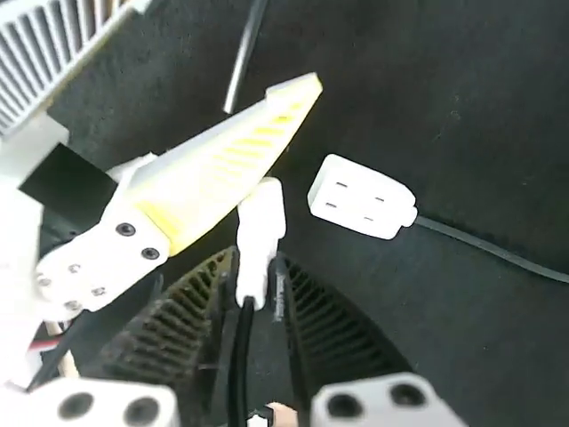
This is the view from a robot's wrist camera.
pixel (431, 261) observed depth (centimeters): 23
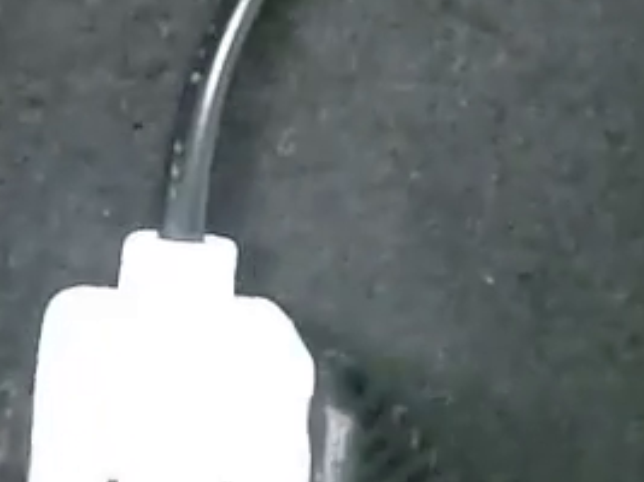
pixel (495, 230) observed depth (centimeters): 13
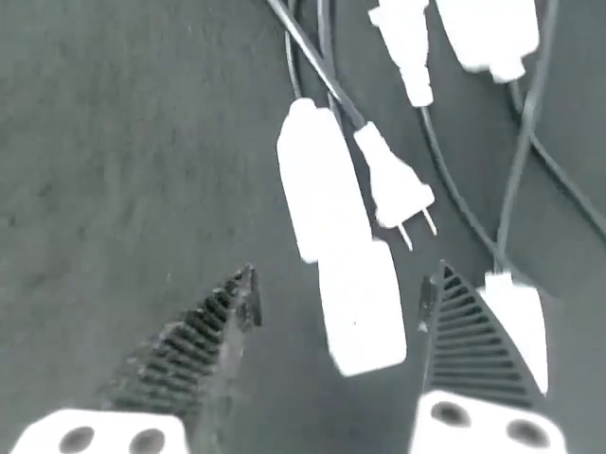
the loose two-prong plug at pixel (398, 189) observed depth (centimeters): 18
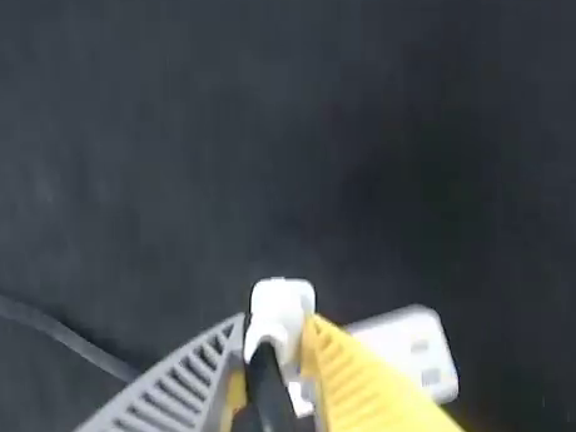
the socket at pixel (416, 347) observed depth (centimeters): 20
